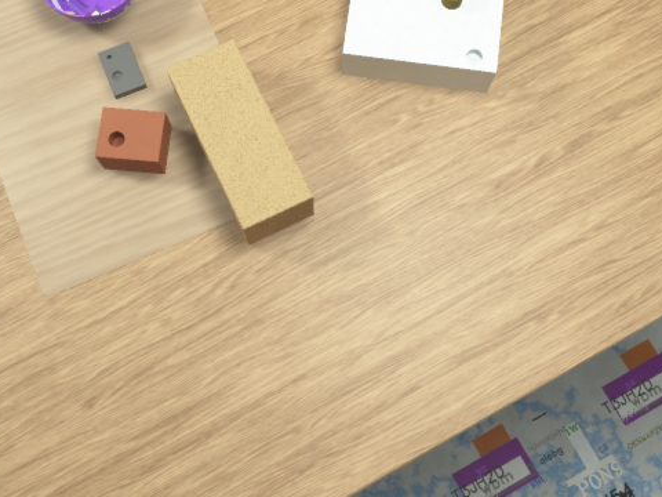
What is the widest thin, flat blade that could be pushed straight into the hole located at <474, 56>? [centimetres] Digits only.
1.9

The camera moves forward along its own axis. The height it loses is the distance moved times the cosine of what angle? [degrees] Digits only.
13

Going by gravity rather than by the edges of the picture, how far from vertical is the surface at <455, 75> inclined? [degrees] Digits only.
0

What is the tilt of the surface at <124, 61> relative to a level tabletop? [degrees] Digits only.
0

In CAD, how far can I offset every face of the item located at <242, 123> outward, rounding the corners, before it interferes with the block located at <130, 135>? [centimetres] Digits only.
2.1

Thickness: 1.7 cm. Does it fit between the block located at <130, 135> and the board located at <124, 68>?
Yes

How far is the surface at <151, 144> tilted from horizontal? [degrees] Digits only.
0

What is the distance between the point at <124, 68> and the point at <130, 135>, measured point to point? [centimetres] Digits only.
10.5

